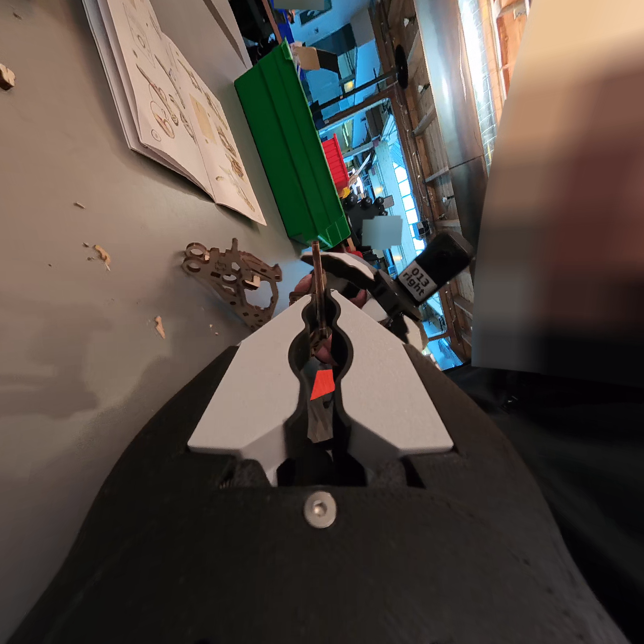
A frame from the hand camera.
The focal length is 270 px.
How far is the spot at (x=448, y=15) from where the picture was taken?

3322 mm

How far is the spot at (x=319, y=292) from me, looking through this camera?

133 mm

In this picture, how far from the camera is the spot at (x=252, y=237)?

306 mm

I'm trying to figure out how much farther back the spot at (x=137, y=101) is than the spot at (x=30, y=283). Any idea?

67 mm

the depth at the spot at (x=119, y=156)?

150 mm

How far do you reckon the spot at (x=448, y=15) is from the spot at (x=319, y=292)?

5163 mm

